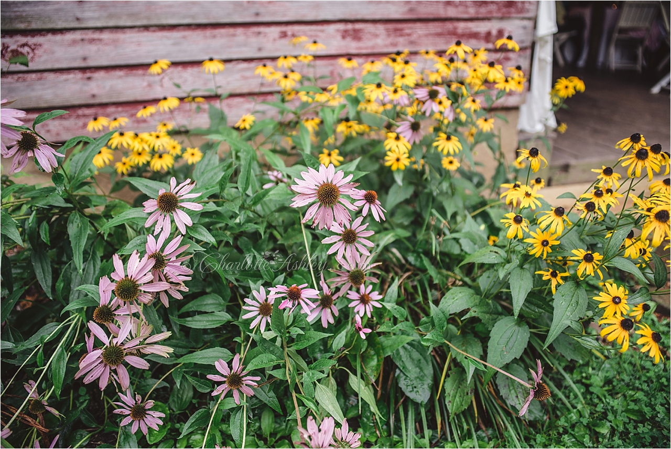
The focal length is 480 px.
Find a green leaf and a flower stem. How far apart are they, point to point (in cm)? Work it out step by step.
Green leaf: at (566, 307), depth ~ 83.0 cm
Flower stem: at (489, 365), depth ~ 82.9 cm
Difference across the image ~ 16.7 cm
Depth difference = 83.0 - 82.9 = 0.1 cm
Total distance = sqrt(difference across the image**2 + depth difference**2) = sqrt(16.7**2 + 0.1**2) = 16.7 cm
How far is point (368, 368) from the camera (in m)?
0.934
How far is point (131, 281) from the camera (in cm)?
76.8
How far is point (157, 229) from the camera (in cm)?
78.7
